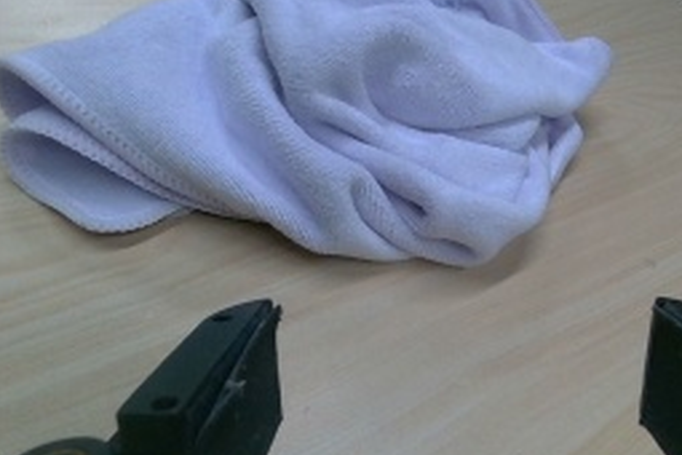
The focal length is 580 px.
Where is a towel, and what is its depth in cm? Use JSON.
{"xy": [322, 111], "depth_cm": 20.4}
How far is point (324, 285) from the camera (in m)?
0.20
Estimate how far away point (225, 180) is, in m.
0.19
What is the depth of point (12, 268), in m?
0.17
